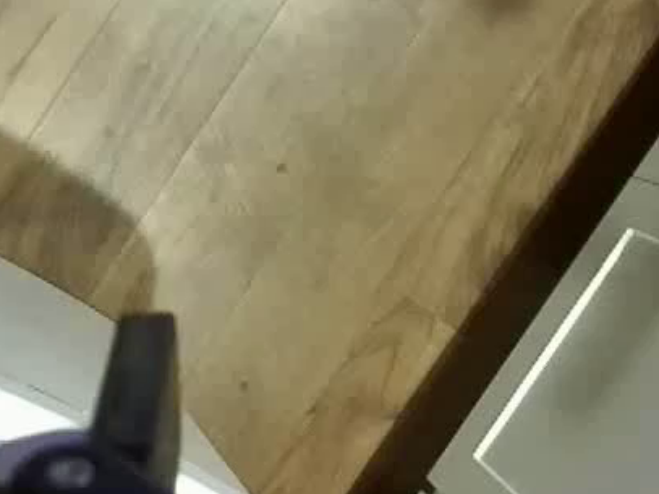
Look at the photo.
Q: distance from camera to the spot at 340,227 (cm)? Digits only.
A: 131.8
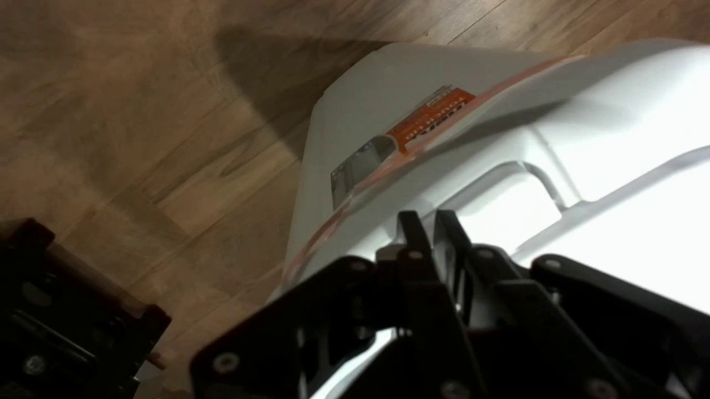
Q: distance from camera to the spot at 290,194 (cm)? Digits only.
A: 75.9
